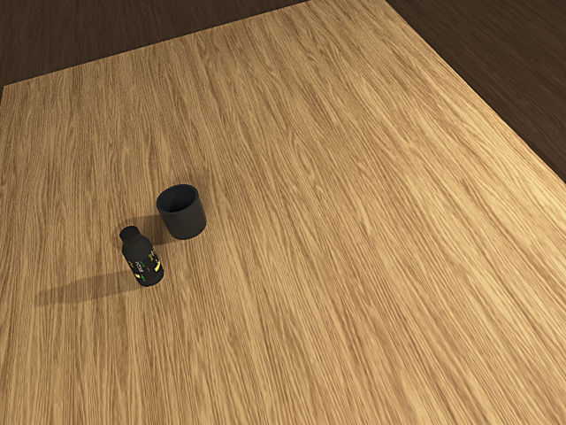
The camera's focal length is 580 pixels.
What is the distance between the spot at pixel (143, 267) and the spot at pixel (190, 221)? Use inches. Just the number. 5
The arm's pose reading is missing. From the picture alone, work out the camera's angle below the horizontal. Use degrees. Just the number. 44
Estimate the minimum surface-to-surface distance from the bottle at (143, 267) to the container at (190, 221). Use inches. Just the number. 2
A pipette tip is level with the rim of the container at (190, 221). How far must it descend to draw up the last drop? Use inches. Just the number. 2
